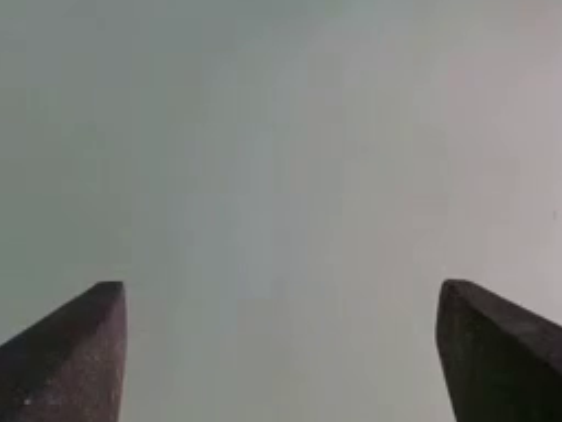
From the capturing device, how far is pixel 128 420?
0.201 m

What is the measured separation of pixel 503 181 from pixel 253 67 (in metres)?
0.107

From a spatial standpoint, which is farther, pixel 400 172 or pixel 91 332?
pixel 400 172

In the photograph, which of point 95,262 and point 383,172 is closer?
point 95,262

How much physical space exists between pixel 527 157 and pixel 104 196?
16.4cm

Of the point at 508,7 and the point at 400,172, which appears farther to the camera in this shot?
the point at 508,7

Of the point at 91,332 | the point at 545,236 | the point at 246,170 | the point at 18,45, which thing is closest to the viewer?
the point at 91,332

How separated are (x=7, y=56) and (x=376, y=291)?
0.138m

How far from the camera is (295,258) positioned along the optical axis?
0.231 meters

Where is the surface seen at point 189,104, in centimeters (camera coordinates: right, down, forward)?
(-2.9, -3.3, 22.2)

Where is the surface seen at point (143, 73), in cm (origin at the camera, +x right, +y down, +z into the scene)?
(-4.2, -4.2, 21.7)

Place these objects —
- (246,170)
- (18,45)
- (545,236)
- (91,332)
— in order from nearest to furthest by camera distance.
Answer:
(91,332) → (18,45) → (246,170) → (545,236)

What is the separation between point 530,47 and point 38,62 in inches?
7.50

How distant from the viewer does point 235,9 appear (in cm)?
23.4

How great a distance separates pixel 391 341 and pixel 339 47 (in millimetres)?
102

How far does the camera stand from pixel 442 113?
0.265 m

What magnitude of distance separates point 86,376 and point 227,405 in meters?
0.137

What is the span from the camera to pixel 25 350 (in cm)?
8.0

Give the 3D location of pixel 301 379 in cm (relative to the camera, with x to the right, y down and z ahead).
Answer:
(0.6, 5.3, 22.6)

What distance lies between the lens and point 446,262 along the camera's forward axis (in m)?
0.257

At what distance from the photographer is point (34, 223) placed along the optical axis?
0.646 ft

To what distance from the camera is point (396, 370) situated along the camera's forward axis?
241 mm

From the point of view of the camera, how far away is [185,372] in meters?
0.210
